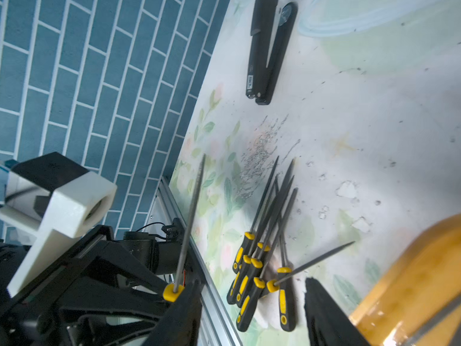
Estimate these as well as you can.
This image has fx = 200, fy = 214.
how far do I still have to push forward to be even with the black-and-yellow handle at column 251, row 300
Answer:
9.1 cm.
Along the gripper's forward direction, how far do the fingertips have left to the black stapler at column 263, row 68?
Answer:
28.2 cm.
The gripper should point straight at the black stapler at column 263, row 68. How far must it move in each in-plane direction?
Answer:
2.4 cm right, 8.4 cm up.
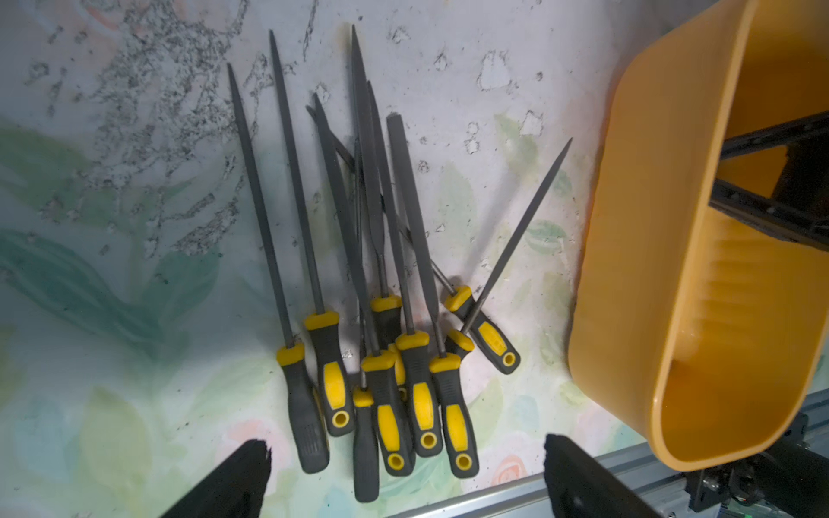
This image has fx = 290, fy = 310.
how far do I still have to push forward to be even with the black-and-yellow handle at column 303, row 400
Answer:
3.5 cm.
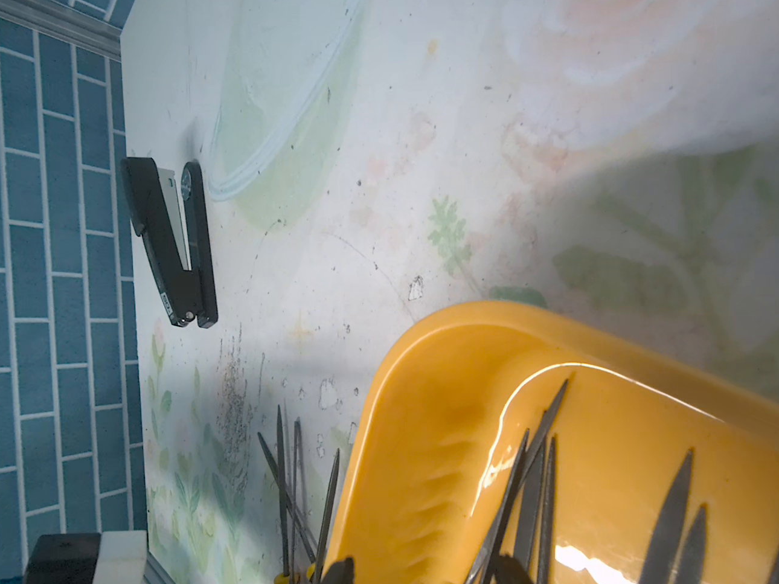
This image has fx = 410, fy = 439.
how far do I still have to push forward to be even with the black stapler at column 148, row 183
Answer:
32.7 cm.
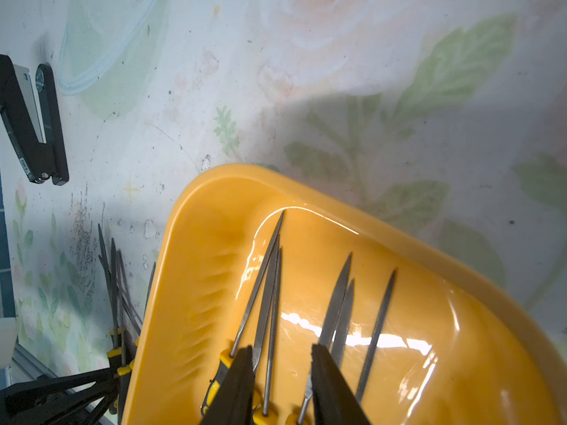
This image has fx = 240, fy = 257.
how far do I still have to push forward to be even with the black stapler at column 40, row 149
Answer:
24.7 cm.
